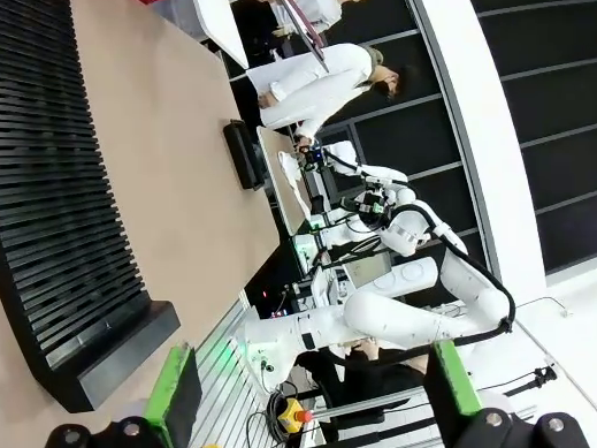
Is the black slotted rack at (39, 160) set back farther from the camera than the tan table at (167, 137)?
No.
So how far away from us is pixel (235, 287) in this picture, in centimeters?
The depth is 76.0 centimeters.
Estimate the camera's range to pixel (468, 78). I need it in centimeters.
Pixel (468, 78) sits about 444.6 centimeters away.
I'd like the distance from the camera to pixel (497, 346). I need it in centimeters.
It's roughly 429.2 centimeters from the lens.
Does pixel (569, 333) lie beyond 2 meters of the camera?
Yes.
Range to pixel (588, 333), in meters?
Roughly 3.567 meters from the viewpoint.
